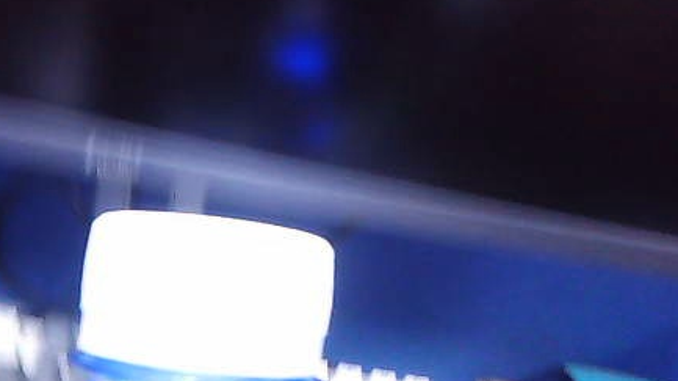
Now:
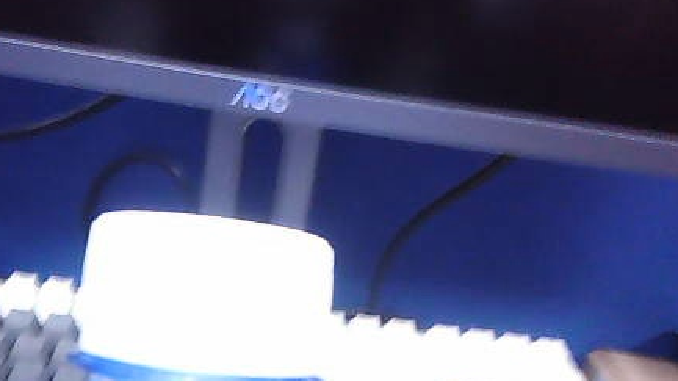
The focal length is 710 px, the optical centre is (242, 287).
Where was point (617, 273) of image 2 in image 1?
[499, 310]
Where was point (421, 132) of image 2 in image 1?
[263, 199]
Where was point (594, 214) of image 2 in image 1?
[475, 254]
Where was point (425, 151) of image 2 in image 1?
hidden
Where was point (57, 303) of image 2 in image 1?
out of view
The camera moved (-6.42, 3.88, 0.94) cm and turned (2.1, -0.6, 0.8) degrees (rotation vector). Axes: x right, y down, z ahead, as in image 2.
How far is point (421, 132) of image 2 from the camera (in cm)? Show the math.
Same point in image 1: (263, 199)
Lens distortion: small
Without the rotation = (263, 199) rotated by (-2.1, 0.6, -0.8) degrees = (269, 225)
Parallax in x = 269 − 421 = -152 px
Pixels from centre = 269 − 242 = 27 px
Depth = (focal length × move right − pixels from centre × move ahead) / parallax = (710 × (-6.42) − 27 × 0.94) / (-152) = (-4558.2 − 25.38) / (-152) = -4583.58 / (-152) = 30.2 cm
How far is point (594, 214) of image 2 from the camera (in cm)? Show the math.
Same point in image 1: (475, 254)
Lens distortion: small
Without the rotation = (475, 254) rotated by (-2.1, 0.6, -0.8) degrees = (483, 277)
Parallax in x = 483 − 594 = -111 px
Pixels from centre = 483 − 242 = 241 px
Depth = (focal length × move right − pixels from centre × move ahead) / parallax = (710 × (-6.42) − 241 × 0.94) / (-111) = (-4558.2 − 226.54) / (-111) = -4784.74 / (-111) = 43.1 cm
